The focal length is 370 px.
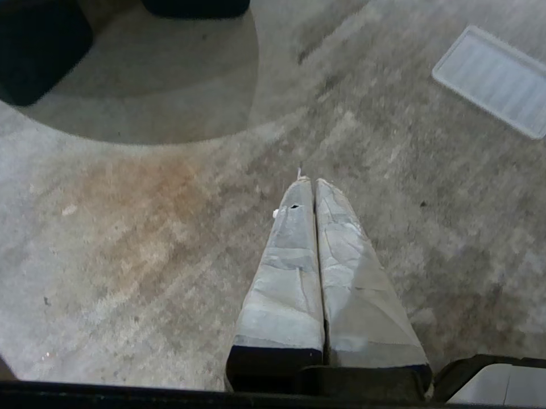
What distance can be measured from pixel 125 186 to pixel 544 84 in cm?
95.4

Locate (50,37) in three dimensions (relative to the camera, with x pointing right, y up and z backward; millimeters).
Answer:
(-455, 343, -759)

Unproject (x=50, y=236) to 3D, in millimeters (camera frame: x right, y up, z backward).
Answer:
(-431, -63, -715)

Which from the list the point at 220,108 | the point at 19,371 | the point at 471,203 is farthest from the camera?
the point at 220,108

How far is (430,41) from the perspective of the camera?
879 millimetres

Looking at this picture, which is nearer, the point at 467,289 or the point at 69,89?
the point at 467,289

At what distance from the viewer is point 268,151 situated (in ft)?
2.548

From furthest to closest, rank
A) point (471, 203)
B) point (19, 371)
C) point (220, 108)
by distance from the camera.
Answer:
point (220, 108)
point (471, 203)
point (19, 371)

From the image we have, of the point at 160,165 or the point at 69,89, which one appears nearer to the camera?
the point at 160,165

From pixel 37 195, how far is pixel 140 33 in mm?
444

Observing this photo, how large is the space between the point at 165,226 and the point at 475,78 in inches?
30.06

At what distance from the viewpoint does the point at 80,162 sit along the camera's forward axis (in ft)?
2.525

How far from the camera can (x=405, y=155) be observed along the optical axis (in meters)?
0.773

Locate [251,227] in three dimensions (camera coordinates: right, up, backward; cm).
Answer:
(-4.2, -4.6, -72.0)

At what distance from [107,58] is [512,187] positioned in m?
0.935

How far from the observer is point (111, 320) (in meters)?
0.661

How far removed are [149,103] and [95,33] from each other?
24.6 cm

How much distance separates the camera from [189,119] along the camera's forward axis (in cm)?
80.5

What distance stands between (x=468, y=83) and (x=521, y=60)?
152 millimetres

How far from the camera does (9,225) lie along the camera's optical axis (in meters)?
0.723

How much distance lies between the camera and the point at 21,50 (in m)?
0.719

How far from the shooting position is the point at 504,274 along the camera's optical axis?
2.257 feet

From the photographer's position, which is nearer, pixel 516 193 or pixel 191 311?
pixel 191 311
